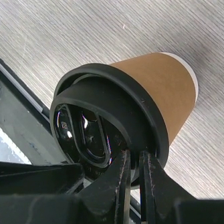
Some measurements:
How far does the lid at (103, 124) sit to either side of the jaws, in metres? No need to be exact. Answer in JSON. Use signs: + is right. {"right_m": -0.02}
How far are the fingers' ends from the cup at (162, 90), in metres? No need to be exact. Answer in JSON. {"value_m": 0.04}
